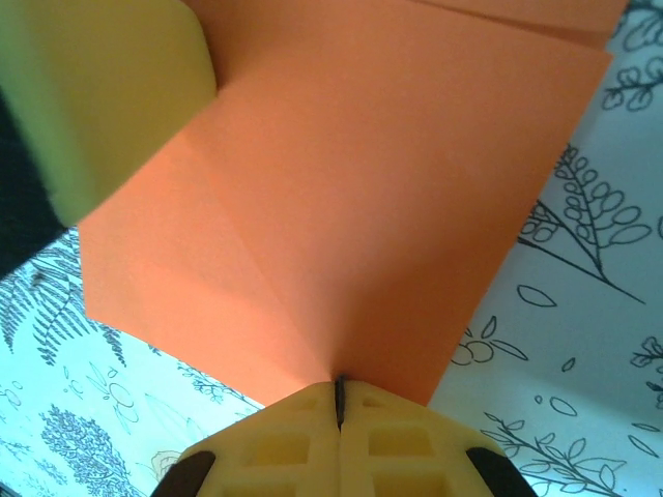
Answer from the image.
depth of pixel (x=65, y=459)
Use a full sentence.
From the viewpoint of this photo, pixel (x=65, y=459) is 18.4 cm away.
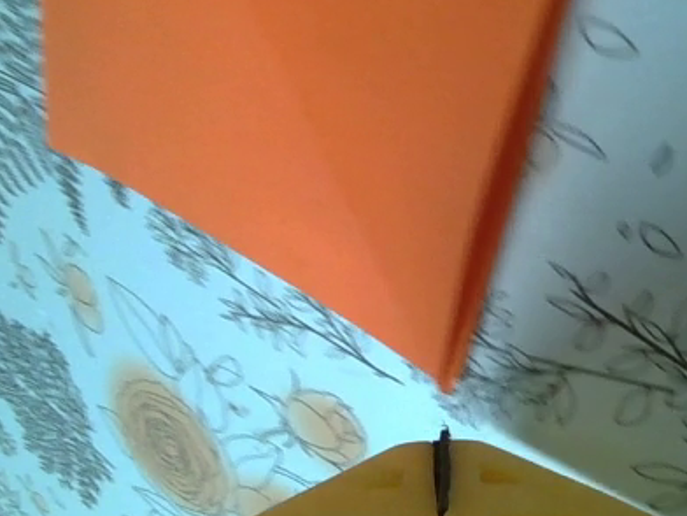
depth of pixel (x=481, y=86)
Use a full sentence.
From the viewpoint of this photo, pixel (x=481, y=86) is 8.0 cm away.
